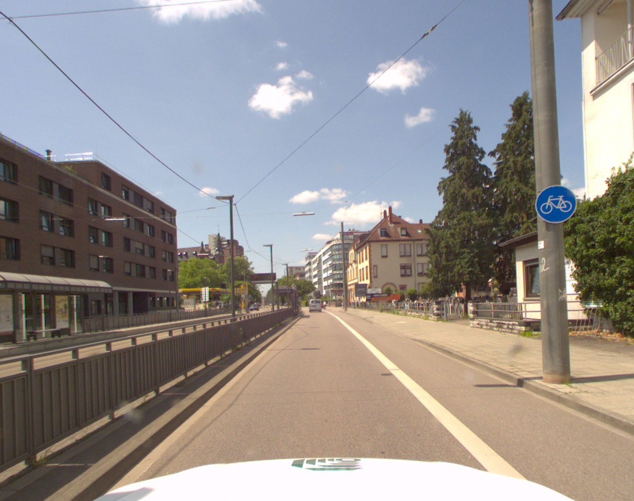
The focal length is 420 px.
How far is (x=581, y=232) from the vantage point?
12.4 meters

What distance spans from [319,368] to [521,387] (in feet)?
13.3

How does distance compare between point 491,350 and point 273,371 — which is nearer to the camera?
point 273,371

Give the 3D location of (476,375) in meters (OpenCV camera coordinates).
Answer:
(3.07, 2.38, 7.95)

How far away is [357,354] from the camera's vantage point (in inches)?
459

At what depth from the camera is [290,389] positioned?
682cm

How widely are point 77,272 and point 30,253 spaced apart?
6665mm

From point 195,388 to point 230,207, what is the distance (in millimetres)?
7748

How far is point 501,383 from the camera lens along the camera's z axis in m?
7.10

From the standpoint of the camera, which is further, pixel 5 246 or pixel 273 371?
pixel 5 246

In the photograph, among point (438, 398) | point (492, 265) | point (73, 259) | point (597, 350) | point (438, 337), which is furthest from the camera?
point (73, 259)

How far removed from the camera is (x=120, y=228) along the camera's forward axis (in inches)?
2005

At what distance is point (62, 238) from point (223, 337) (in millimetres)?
35308

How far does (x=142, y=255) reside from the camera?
189ft

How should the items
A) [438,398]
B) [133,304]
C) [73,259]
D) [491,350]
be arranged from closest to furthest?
[438,398] < [491,350] < [73,259] < [133,304]

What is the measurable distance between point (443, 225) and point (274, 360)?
26.8 m

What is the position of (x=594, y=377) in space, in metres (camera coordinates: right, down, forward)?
(4.61, 2.09, 6.83)

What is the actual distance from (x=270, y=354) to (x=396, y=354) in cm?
354

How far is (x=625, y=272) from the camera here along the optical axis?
36.0 feet

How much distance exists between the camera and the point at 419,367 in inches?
357

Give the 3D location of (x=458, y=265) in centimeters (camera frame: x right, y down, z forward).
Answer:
(1029, 114, 3096)

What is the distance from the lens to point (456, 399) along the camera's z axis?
236 inches

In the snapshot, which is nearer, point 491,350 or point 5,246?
point 491,350
